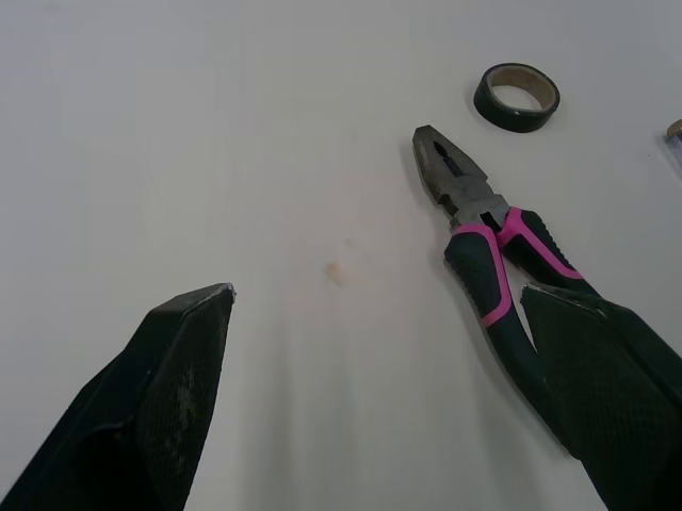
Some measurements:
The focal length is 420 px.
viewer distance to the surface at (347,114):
23 cm
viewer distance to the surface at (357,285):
19 cm
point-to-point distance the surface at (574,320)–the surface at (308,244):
13 cm
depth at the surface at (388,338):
18 cm
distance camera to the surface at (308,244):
20 cm
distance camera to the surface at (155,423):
6 cm
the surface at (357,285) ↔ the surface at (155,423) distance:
13 cm
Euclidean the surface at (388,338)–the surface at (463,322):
3 cm
